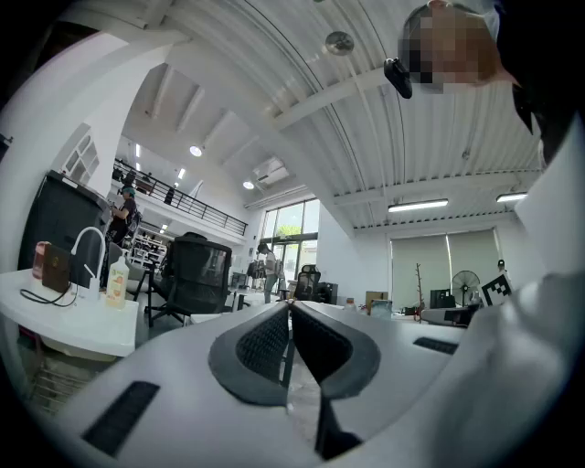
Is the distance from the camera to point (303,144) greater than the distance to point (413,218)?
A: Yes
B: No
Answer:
B
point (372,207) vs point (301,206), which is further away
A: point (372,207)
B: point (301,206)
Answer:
B
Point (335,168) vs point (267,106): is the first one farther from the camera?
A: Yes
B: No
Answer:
A
